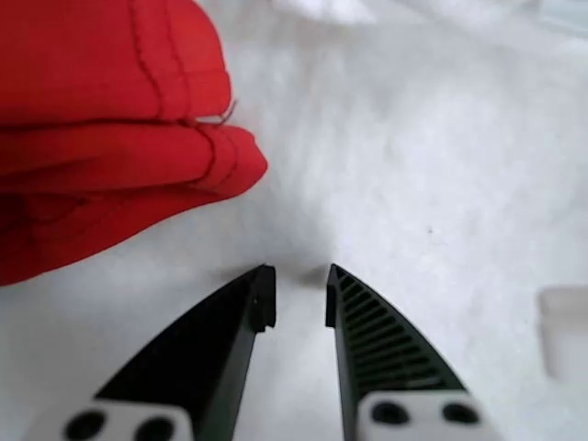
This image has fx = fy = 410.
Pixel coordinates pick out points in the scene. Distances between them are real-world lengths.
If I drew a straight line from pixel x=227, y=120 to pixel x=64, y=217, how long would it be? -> I'd say 0.049 m.
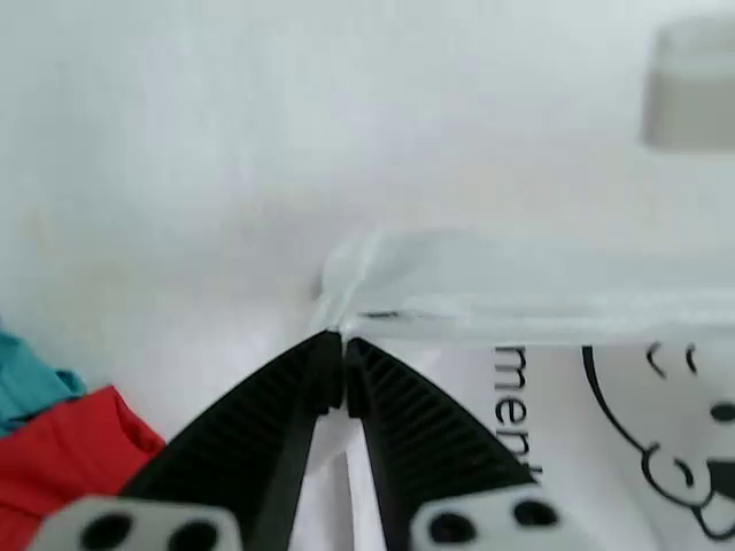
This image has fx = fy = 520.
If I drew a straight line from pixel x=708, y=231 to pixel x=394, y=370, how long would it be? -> I'd say 0.170 m.
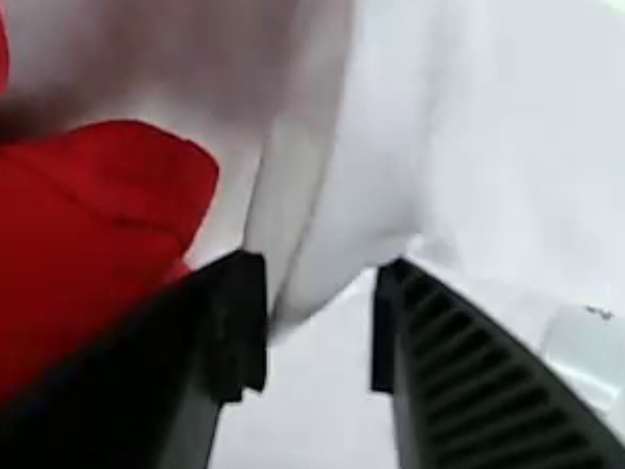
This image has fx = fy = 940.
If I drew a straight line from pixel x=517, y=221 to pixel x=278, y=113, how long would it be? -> I'd say 0.050 m.
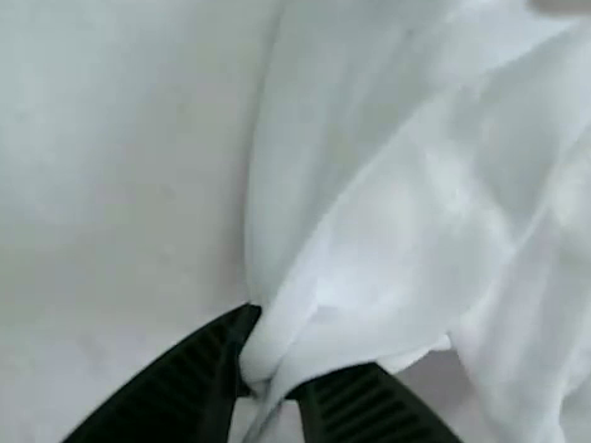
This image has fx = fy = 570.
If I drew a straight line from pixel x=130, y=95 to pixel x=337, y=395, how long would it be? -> I'd say 0.120 m.
